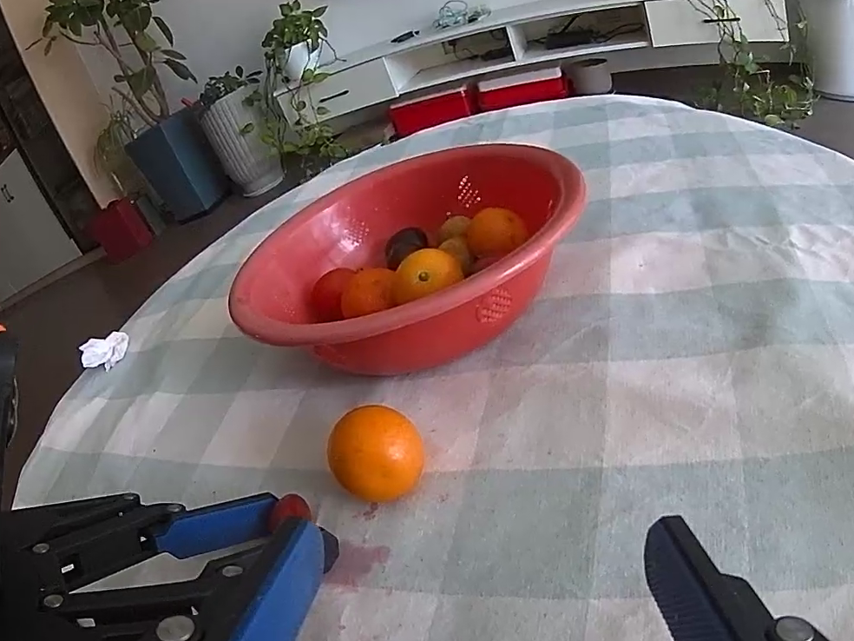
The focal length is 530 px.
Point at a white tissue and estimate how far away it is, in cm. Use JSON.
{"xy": [99, 351], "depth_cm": 37.8}
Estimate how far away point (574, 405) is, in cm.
22.0
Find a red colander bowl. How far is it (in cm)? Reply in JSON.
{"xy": [345, 229], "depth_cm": 33.7}
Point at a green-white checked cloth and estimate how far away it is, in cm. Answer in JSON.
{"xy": [755, 343], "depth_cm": 21.2}
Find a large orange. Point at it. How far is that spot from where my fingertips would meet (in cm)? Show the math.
Where the fingertips would meet: pixel (484, 530), depth ≈ 12.9 cm
Large orange: pixel (374, 446), depth ≈ 19.5 cm
Ahead = object depth − fingertip depth = 19.5 − 12.9 = 6.6 cm
Right of the fingertips ≈ -4.1 cm
Down from the fingertips ≈ -1.3 cm
Total distance = √(ahead² + right² + down²) = √(6.6² + (-4.1)² + (-1.3)²) = 7.9 cm
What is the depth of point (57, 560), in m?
0.14
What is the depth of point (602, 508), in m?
0.18
